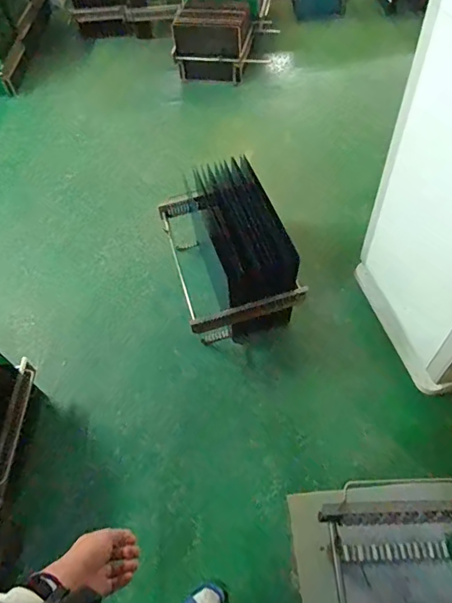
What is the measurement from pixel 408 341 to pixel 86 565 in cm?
150.1

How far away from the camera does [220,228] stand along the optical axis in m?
1.815

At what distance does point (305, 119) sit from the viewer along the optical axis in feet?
8.681

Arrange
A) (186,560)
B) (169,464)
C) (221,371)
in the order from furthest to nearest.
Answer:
(221,371) > (169,464) > (186,560)

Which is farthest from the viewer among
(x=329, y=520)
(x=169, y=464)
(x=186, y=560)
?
(x=169, y=464)

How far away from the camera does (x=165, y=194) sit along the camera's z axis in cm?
222.9

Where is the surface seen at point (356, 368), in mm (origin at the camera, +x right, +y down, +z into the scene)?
(554, 280, 1924)

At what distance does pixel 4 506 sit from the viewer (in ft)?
4.427

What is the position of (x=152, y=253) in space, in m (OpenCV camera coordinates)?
(-0.340, -0.228, 2.060)

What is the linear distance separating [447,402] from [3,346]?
1.781 metres

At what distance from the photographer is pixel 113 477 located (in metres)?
1.590

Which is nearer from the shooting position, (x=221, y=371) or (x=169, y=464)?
(x=169, y=464)

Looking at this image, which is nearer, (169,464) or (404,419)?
(169,464)

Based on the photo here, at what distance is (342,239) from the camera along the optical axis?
212.1 centimetres

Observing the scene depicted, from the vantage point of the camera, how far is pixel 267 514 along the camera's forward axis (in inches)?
58.03

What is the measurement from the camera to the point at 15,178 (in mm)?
2508

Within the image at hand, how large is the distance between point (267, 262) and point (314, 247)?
553mm

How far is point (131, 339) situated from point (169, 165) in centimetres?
101.5

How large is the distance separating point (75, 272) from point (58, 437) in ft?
2.409

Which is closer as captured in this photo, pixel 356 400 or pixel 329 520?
pixel 329 520

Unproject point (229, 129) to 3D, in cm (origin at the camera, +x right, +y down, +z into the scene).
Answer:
(1.9, -104.2, 260.6)

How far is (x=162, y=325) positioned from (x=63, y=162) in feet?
4.156

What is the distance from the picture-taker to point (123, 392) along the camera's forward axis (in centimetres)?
174.8
